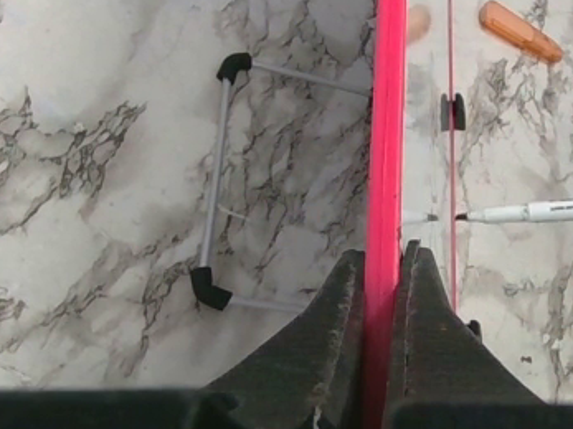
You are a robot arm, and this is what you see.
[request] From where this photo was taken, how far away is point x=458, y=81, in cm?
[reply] 53 cm
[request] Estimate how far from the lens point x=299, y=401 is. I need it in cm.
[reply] 7 cm
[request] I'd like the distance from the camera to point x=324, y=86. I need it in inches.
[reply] 18 in
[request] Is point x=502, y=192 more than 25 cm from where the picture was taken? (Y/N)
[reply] Y
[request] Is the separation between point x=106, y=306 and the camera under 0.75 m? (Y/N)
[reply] Y
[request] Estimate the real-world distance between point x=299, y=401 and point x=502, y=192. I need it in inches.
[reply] 18 in
